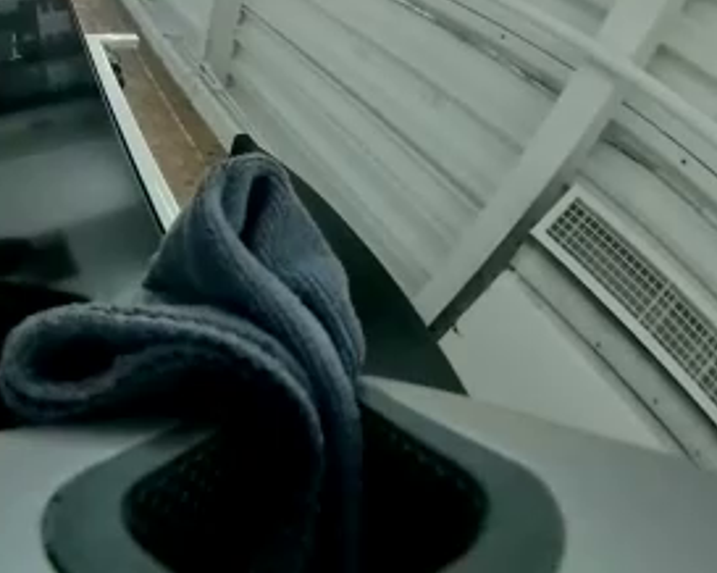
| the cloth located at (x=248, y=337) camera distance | 0.09m |
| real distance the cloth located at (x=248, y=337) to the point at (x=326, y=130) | 1.86m |
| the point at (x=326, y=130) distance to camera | 1.78m |
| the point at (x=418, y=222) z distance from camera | 1.57m |
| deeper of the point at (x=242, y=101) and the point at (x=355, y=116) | The point at (x=242, y=101) |
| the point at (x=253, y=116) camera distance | 2.19m |
